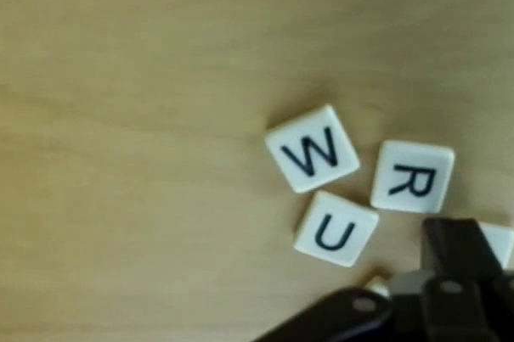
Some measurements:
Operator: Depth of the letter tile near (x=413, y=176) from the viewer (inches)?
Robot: 6.3 in.
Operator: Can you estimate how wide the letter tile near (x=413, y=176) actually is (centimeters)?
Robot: 1.9 cm.
